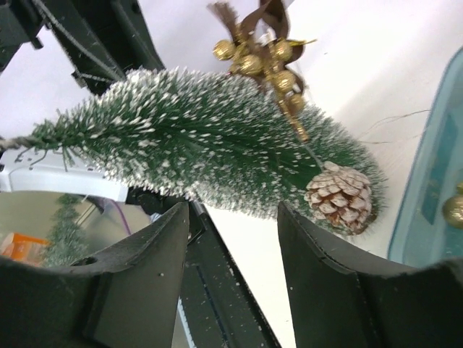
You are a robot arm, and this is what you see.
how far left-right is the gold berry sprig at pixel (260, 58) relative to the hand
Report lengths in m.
Right by 0.019 metres.
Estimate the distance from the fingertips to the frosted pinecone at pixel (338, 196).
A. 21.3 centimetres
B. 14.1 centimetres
B. 14.1 centimetres
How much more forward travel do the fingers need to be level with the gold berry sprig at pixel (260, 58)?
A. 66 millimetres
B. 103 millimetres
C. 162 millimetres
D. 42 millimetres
B. 103 millimetres
